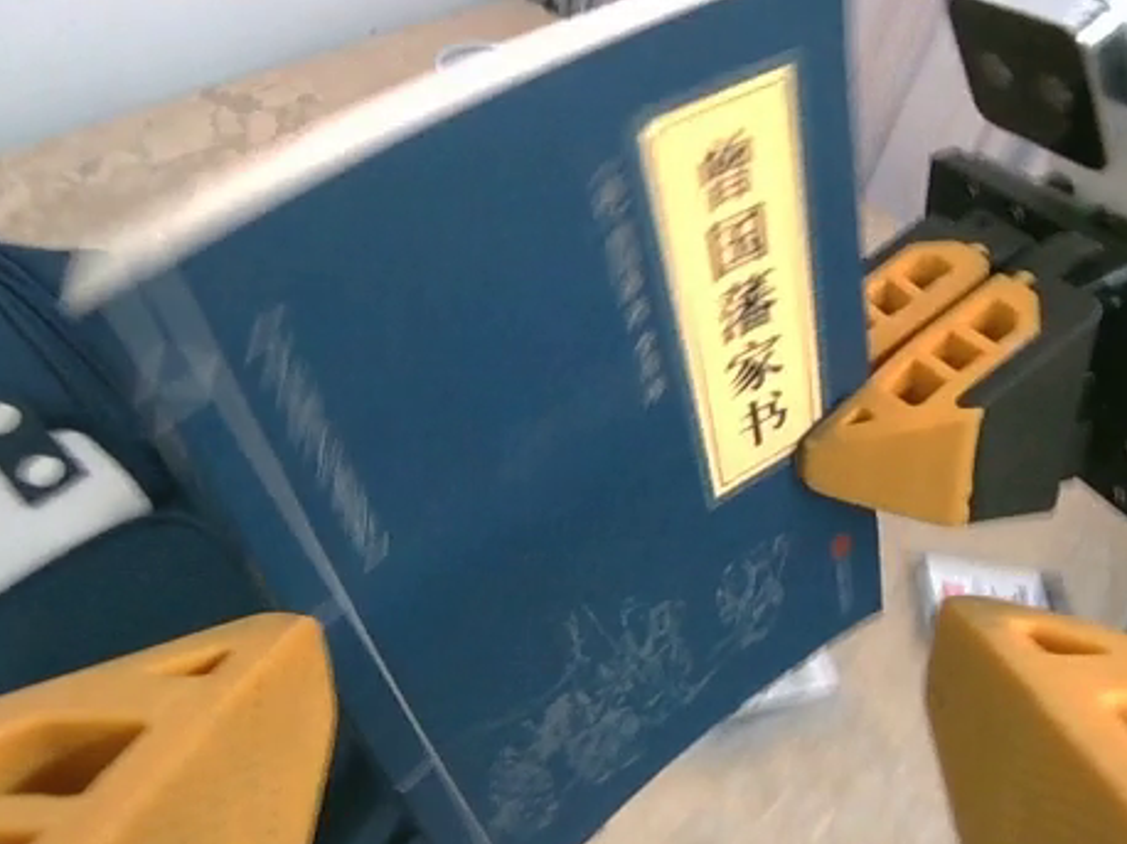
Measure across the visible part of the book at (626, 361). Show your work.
Real span: about 12.8 cm
Endpoints: (273, 591), (855, 213)
Apparent span = sqrt((855 - 273)^2 + (591 - 213)^2) = 694 px
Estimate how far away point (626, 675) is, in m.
0.211
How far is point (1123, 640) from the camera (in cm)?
7.9
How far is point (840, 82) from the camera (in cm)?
17.5
